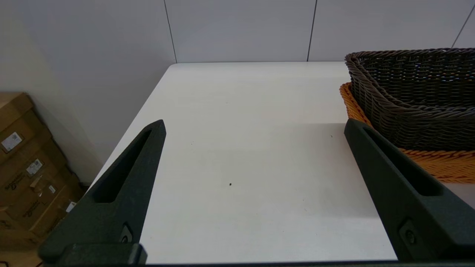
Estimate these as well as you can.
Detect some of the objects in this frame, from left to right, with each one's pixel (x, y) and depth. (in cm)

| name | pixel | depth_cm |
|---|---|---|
| brown cardboard box | [9, 169] | 82.7 |
| brown cardboard box | [13, 105] | 82.5 |
| brown cardboard box | [16, 135] | 84.3 |
| brown cardboard box | [19, 233] | 91.4 |
| brown cardboard box | [34, 200] | 93.7 |
| brown cardboard box | [47, 162] | 98.7 |
| brown cardboard box | [66, 199] | 111.0 |
| dark brown wicker basket | [419, 99] | 43.3 |
| orange wicker basket | [457, 167] | 30.4 |

